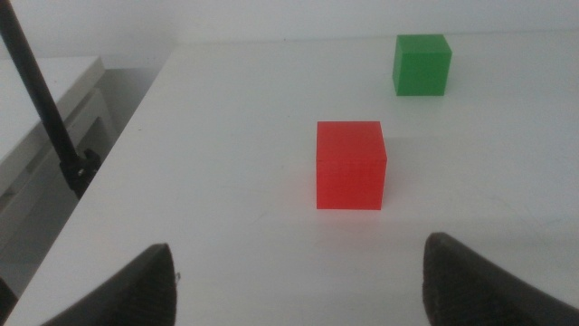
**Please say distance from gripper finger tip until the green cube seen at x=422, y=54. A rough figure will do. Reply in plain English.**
From the fingertips, the distance to the green cube seen at x=422, y=54 comes to 14 inches.

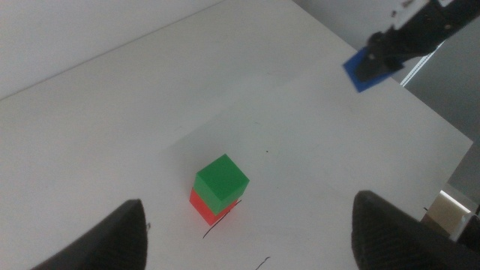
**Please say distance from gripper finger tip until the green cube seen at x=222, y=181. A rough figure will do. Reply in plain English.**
From the fingertips, the distance to the green cube seen at x=222, y=181 comes to 13 inches.

